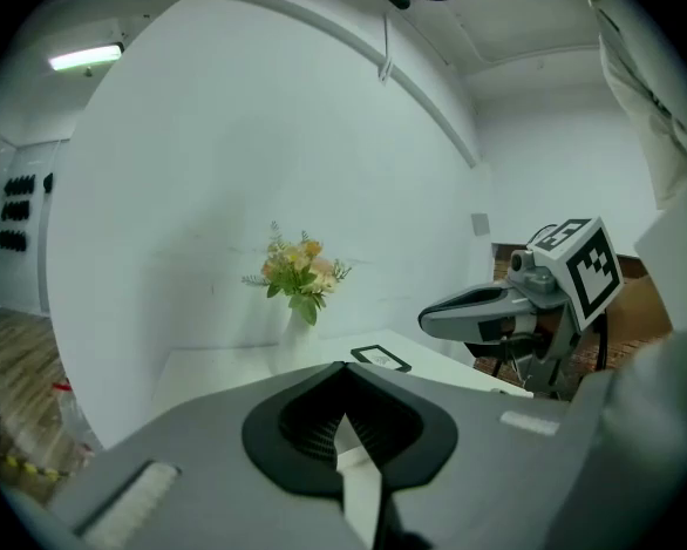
From where this photo was taken, how far away is the spot at pixel x=315, y=280?
(a) 31 cm
(b) 55 cm
(c) 99 cm
(a)
200 cm: is the spot at pixel x=462, y=225 farther than that from the camera?
(a) Yes
(b) No
(b)
Let me know the depth of the spot at pixel x=230, y=353.
(a) 65 cm
(b) 39 cm
(b)
How far away does the spot at pixel x=362, y=191 sit from the point where this was shot?
(a) 64 cm
(b) 92 cm
(c) 133 cm
(a)
